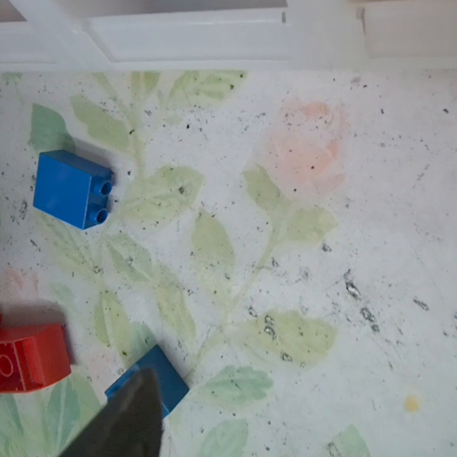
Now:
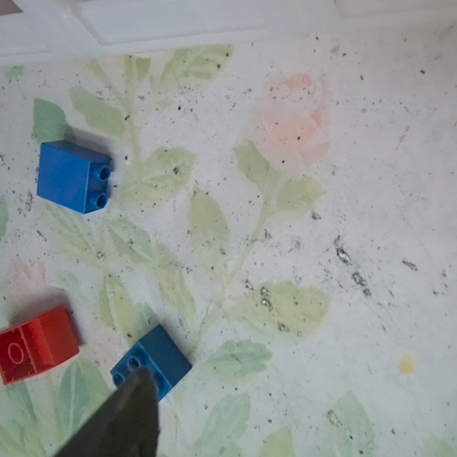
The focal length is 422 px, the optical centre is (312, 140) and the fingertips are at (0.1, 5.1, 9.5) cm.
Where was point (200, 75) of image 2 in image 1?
[211, 94]
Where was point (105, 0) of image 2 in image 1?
[118, 17]
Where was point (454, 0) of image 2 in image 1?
out of view
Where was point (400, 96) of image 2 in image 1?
[421, 134]
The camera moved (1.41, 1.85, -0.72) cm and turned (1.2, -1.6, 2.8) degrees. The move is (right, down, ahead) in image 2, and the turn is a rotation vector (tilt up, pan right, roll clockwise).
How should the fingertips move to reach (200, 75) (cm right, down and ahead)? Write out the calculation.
Match in image 1: (211, 94)
Lens distortion: small
Corrected for the turn = (211, 94) rotated by (-1.2, 1.6, -2.8) degrees = (222, 108)
Shift in y = 108 − 75 = 33 px
Pixels from centre = 108 − 140 = -32 px
Depth = (focal length × move down − pixels from centre × move ahead) / shift = (422 × 1.85 − (-32) × (-0.72)) / 33 = (780.7 − 23.04) / 33 = 757.66 / 33 = 23.0 cm
Right of the camera ≈ -6.1 cm
Down from the camera ≈ -3.3 cm
Offset = (right, down, depth) − fingertips = (-6.1, -3.3, 23.0) − (0.1, 5.1, 9.5) = (-6.2, -8.4, 13.5) cm
Between the fingers? no
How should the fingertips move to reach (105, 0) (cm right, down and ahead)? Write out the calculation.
Match in image 1: (118, 17)
Lens distortion: small
Corrected for the turn = (118, 17) rotated by (-1.2, 1.6, -2.8) degrees = (128, 37)
Shift in y = 37 − 0 = 37 px
Pixels from centre = 37 − 140 = -103 px
Depth = (focal length × move down − pixels from centre × move ahead) / shift = (422 × 1.85 − (-103) × (-0.72)) / 37 = (780.7 − 74.16) / 37 = 706.54 / 37 = 19.1 cm
Right of the camera ≈ -9.4 cm
Down from the camera ≈ -6.0 cm
Offset = (right, down, depth) − fingertips = (-9.4, -6.0, 19.1) − (0.1, 5.1, 9.5) = (-9.5, -11.1, 9.6) cm
Between the fingers? no
